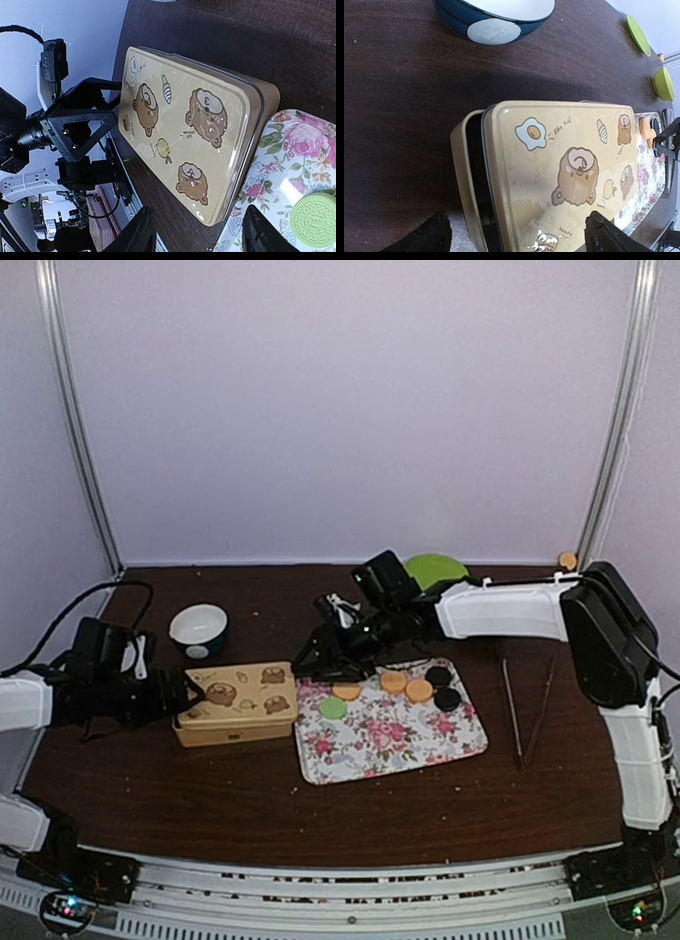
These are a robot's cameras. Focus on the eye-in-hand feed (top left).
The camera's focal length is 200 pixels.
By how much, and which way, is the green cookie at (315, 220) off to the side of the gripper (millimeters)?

83 mm right

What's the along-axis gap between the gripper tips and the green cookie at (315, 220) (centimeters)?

0.7 cm

